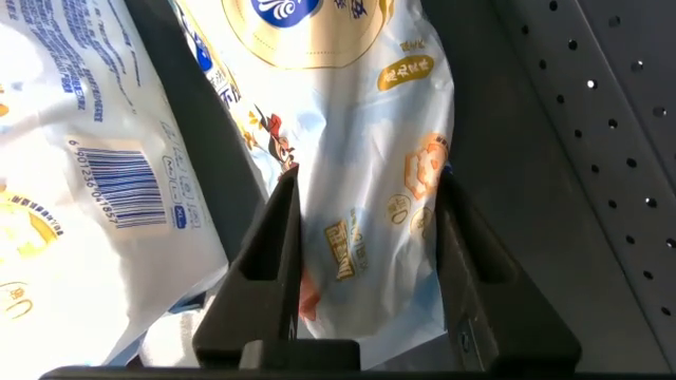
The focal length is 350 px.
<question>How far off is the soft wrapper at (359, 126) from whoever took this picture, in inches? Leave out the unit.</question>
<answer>4.2</answer>
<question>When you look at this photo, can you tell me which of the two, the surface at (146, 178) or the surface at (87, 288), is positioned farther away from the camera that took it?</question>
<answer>surface at (146, 178)</answer>
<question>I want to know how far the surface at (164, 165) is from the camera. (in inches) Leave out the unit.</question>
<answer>5.3</answer>
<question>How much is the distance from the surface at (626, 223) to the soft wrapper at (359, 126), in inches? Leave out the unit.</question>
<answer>8.2</answer>
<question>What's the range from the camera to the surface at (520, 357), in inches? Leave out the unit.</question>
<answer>2.6</answer>
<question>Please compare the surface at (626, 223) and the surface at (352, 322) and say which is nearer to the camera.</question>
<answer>surface at (352, 322)</answer>
